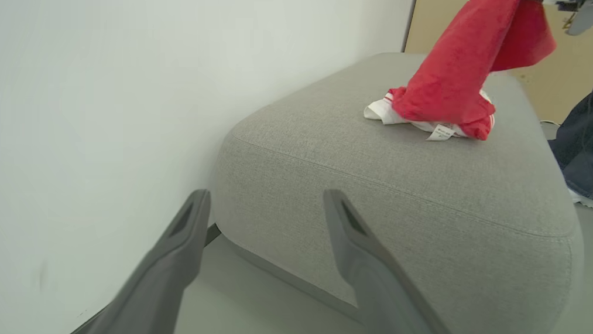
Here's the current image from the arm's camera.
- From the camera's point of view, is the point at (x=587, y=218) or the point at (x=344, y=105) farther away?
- The point at (x=587, y=218), it's more distant.
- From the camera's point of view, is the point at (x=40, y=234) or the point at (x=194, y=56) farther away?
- The point at (x=194, y=56), it's more distant.
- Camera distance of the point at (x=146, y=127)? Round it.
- Close to 44 centimetres.
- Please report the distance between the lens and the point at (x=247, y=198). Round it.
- I'd estimate 49 centimetres.
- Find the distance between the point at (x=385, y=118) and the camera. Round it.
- Depth: 46 centimetres.
